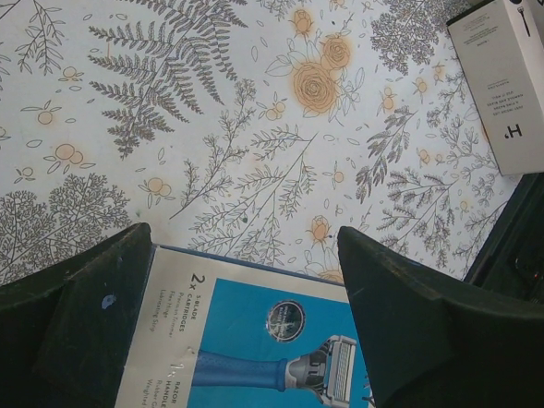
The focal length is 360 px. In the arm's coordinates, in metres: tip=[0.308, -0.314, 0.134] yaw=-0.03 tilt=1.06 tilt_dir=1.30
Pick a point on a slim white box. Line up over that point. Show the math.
Slim white box: pixel (497, 42)
Where the gripper would land: (184, 235)
Offset right in the picture: about 0.278 m
Offset up in the picture: about 0.177 m
Picture right, in the arm's axes = (cos(yaw), sin(yaw)) = (cos(-0.03), sin(-0.03)) = (1.000, -0.030)
Picture up, in the arm's axes = (-sin(yaw), cos(yaw)) = (0.030, 1.000)
Move = offset right * picture right + offset up * picture up = 0.278 * (1.000, -0.030) + 0.177 * (0.030, 1.000) = (0.283, 0.169) m
Goal = tip + move = (0.308, -0.314) + (0.283, 0.169) = (0.591, -0.145) m
Length of the move = sqrt(0.283^2 + 0.169^2) = 0.330 m
Already lined up (within 0.02 m)? 0.330 >= 0.02, so no
